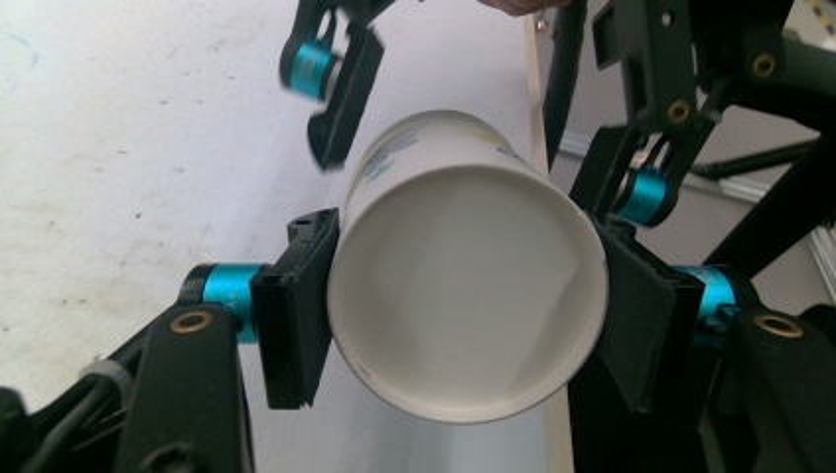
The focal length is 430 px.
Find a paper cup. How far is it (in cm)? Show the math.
Position in the image: (468, 282)
Opposite edges: (360, 379), (546, 182)
Span in pixels = √((546 - 360)² + (379 - 182)²) = 271 px
Physical span ≈ 5.2 cm
Depth = focal length × physical span / span in pixels = 430 × 5.2 / 271 = 8.3 cm
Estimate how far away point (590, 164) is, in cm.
13.0
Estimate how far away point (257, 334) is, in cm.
7.6
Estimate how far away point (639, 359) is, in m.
0.076
